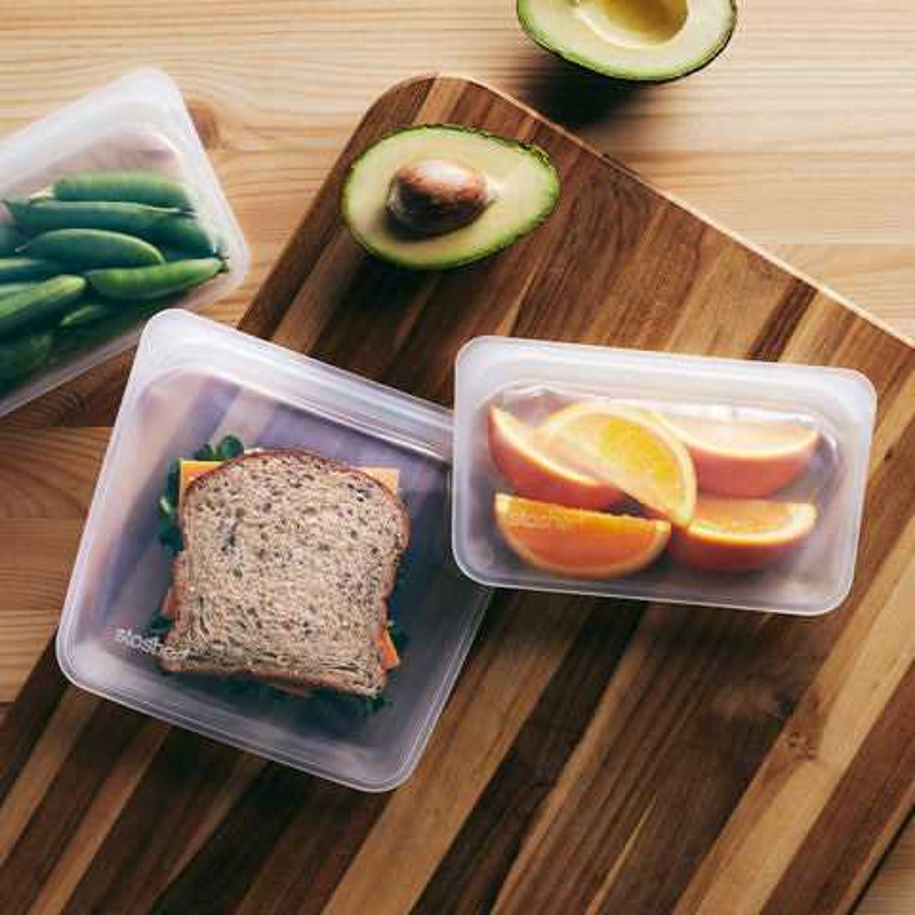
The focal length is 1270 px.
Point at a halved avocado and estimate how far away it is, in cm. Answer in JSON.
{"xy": [422, 199], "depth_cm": 55.9}
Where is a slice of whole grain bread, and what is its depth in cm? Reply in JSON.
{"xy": [286, 572], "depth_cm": 59.0}
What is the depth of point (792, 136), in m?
0.625
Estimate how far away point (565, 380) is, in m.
0.589
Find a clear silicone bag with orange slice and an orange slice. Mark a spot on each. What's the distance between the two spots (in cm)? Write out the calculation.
Clear silicone bag with orange slice: pixel (658, 475), depth ≈ 55.8 cm
Orange slice: pixel (578, 538), depth ≈ 56.4 cm
Difference in the image plane ≈ 4.5 cm
Depth difference = 56.4 - 55.8 = 0.6 cm
Straight-line distance = √(difference in the image plane² + depth difference²) = √(4.5² + 0.6²) = 4.5 cm
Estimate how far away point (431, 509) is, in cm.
60.4
